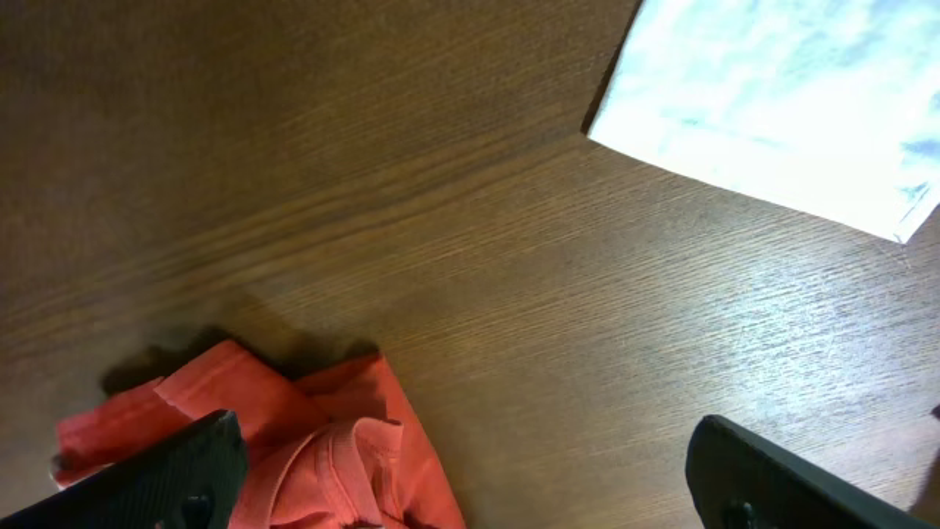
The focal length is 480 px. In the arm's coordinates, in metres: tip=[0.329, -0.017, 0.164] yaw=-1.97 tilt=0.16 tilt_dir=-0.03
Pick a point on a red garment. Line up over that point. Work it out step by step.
Red garment: at (347, 472)
Where the gripper would land: (485, 238)
Error right in the picture ≈ -0.066 m
Error up in the picture ≈ -0.110 m
Picture right, in the arm's axes = (cos(yaw), sin(yaw)) = (cos(-1.97), sin(-1.97)) = (-0.389, -0.921)
Picture up, in the arm's axes = (-sin(yaw), cos(yaw)) = (0.921, -0.389)
Move = error right × picture right + error up × picture up = -0.066 × (-0.389, -0.921) + (-0.110) × (0.921, -0.389) = (-0.076, 0.104) m
New position = tip + move = (0.329, -0.017) + (-0.076, 0.104) = (0.253, 0.087) m
Length of the move = √((-0.076)² + 0.104²) = 0.129 m
Lined up already (within 0.02 m)? 0.129 ≥ 0.02, so no
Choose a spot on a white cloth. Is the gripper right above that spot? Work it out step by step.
White cloth: at (771, 97)
Where the gripper would land: (485, 238)
Error right in the picture ≈ 0.138 m
Error up in the picture ≈ 0.074 m
Picture right, in the arm's axes = (cos(yaw), sin(yaw)) = (cos(-1.97), sin(-1.97)) = (-0.389, -0.921)
Picture up, in the arm's axes = (-sin(yaw), cos(yaw)) = (0.921, -0.389)
Move = error right × picture right + error up × picture up = 0.138 × (-0.389, -0.921) + 0.074 × (0.921, -0.389) = (0.014, -0.156) m
New position = tip + move = (0.329, -0.017) + (0.014, -0.156) = (0.343, -0.173) m
Length of the move = √(0.014² + (-0.156)²) = 0.157 m
Lined up (within 0.02 m)? 0.157 ≥ 0.02, so no
